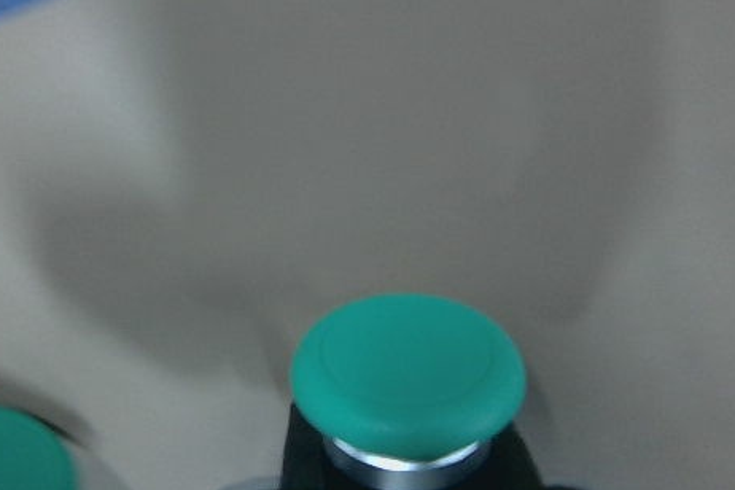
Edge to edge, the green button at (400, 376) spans 4.0 centimeters.
